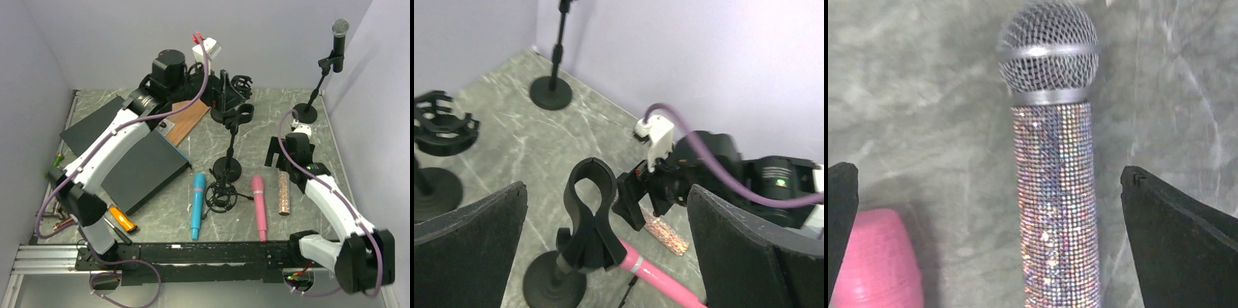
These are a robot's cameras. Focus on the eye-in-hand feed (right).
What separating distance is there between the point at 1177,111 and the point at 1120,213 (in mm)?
65

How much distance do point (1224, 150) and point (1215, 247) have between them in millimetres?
183

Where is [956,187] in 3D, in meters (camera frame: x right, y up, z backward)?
(-0.043, -0.019, -0.253)

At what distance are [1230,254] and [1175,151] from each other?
0.178m

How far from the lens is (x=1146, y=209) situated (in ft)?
0.415

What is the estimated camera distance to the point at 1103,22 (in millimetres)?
243

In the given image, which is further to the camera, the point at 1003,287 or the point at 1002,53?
the point at 1003,287

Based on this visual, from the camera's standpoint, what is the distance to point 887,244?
22.0 cm

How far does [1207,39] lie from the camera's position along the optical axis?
0.805ft

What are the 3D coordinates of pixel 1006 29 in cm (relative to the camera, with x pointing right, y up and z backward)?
(-1.3, 6.1, -21.7)

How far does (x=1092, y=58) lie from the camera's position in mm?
204

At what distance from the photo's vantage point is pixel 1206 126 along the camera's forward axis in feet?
0.824

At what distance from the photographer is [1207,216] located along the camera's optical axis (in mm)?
105

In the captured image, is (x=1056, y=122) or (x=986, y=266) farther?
(x=986, y=266)

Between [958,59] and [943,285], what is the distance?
0.421 feet

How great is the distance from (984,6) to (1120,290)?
17.5cm

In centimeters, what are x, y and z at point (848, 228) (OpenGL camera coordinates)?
(-5.9, -2.4, -14.1)

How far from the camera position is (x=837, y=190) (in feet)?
0.427

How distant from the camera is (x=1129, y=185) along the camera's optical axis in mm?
147

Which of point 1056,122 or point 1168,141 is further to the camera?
point 1168,141

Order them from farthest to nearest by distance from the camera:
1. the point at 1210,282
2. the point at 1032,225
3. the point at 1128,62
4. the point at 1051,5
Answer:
the point at 1128,62 > the point at 1032,225 > the point at 1051,5 > the point at 1210,282

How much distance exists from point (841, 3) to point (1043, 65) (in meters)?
0.128

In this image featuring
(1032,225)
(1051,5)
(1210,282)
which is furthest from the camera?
(1032,225)
